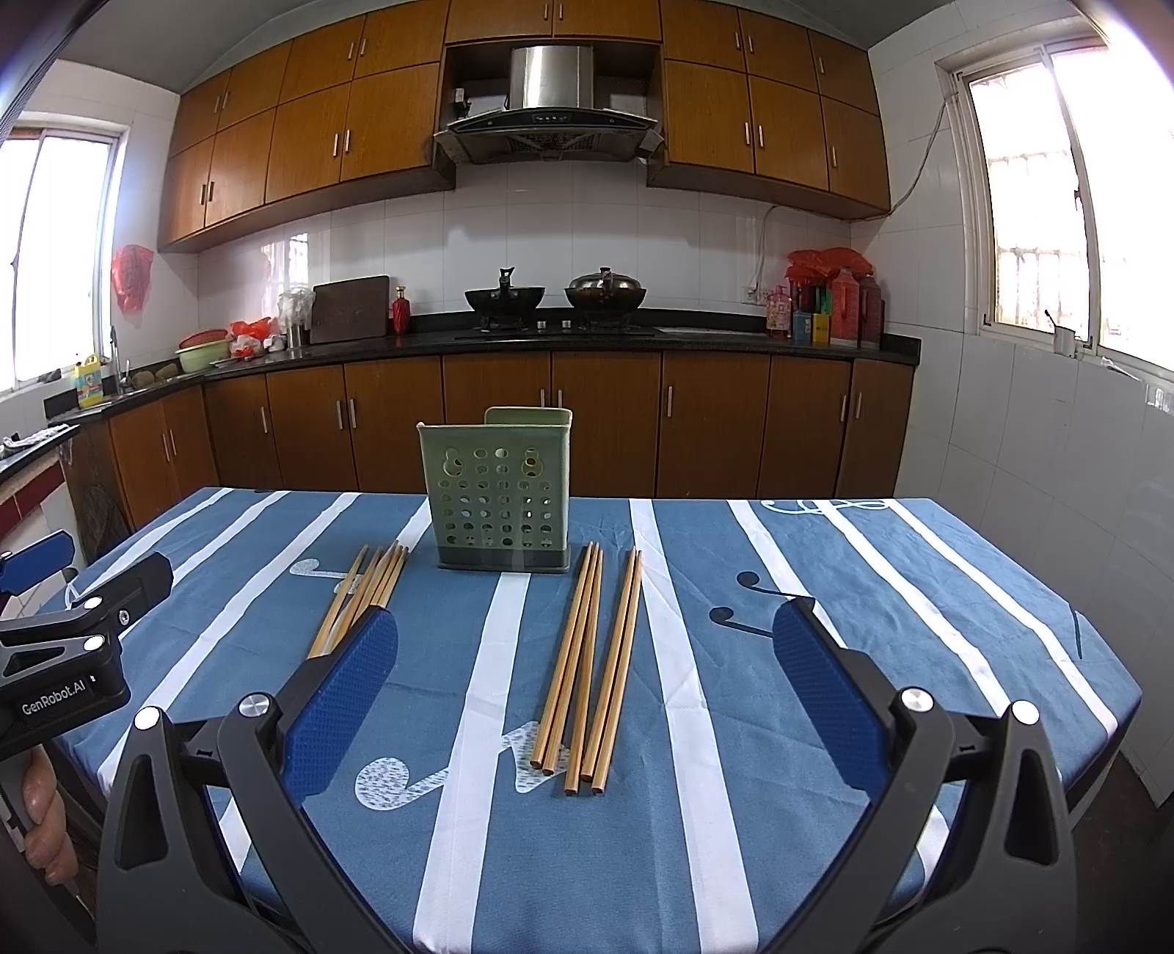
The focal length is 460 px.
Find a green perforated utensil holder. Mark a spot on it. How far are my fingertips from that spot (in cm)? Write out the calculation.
Where the fingertips would meet: at (590, 601), depth: about 12.9 cm
Green perforated utensil holder: at (497, 492), depth: about 39.3 cm
Ahead = object depth - fingertip depth = 39.3 - 12.9 = 26.4 cm
Right of the fingertips: about -7.9 cm
Down from the fingertips: about -2.2 cm
Total distance = sqrt(ahead^2 + right^2 + down^2) = sqrt(26.4^2 + (-7.9)^2 + (-2.2)^2) = 27.6 cm
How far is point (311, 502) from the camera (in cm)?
54.4
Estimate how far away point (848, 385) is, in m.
1.56
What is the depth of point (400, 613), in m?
0.35
